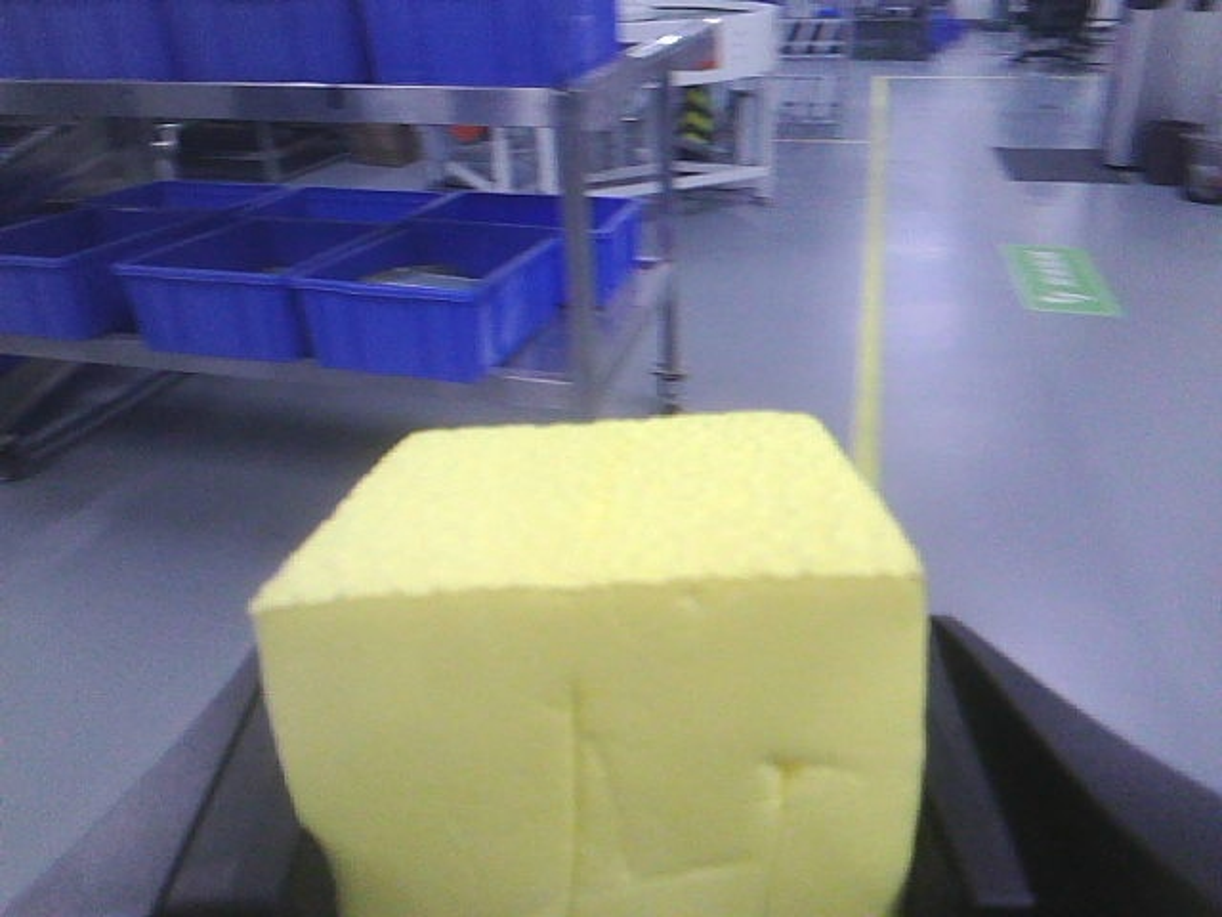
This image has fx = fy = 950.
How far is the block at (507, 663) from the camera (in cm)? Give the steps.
Actual span ~ 5.5 cm
Edge pixels: (262, 663), (927, 663)
Span in pixels = 927 - 262 = 665 px
Distance = focal length * actual span / span in pixels = 950 * 5.5 / 665 = 7.9 cm
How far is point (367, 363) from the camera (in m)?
1.659
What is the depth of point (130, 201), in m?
2.301
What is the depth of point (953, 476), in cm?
202.4
